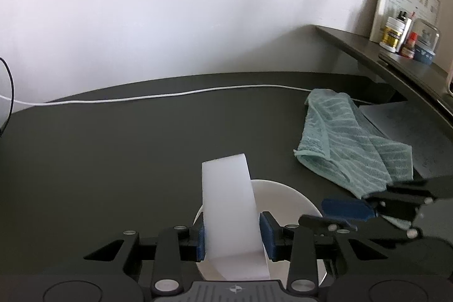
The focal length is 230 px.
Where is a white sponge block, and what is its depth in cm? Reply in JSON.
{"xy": [234, 244], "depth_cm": 11.4}
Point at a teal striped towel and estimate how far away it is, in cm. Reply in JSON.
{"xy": [342, 147], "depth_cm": 34.9}
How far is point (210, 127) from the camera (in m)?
0.352
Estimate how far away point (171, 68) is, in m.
0.436
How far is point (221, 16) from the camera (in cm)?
39.3
